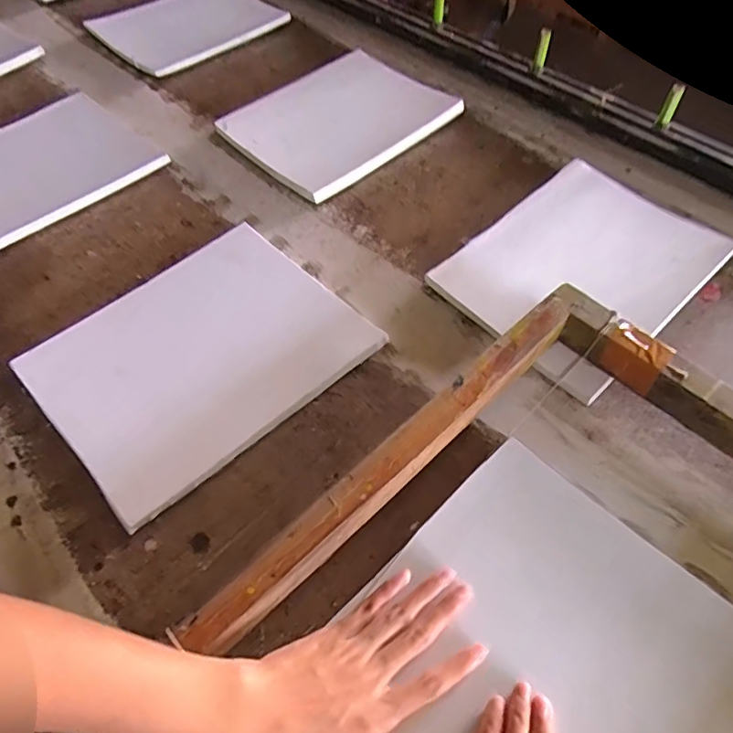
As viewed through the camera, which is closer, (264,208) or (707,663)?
(707,663)

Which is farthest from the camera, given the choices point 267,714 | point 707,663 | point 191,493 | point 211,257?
point 211,257

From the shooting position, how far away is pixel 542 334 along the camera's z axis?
467mm

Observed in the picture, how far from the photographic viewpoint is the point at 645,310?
532 millimetres

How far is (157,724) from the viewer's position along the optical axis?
274mm

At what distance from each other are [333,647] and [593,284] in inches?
16.68

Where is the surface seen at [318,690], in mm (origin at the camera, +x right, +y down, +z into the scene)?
(-29, 193, 321)

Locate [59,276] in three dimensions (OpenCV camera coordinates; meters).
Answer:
(-0.328, -0.096, 0.576)

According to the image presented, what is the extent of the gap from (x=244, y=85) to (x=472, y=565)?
75.8 cm

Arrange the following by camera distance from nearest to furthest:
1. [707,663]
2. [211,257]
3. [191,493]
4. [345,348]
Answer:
[707,663]
[191,493]
[345,348]
[211,257]

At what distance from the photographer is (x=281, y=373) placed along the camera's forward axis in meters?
0.490

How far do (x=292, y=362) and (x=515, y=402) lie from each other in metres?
0.203

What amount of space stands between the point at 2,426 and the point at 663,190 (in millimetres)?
759

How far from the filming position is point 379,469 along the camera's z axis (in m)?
0.394

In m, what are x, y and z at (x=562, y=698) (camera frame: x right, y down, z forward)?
(0.126, 0.213, 0.346)

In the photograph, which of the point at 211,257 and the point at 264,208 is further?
the point at 264,208

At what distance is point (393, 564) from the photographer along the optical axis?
0.391m

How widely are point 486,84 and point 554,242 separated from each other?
0.351 meters

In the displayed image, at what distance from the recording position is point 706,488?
0.432 m

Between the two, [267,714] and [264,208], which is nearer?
[267,714]

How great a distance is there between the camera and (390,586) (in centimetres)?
37.2

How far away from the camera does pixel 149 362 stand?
50.7 cm

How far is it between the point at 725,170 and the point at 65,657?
0.772m
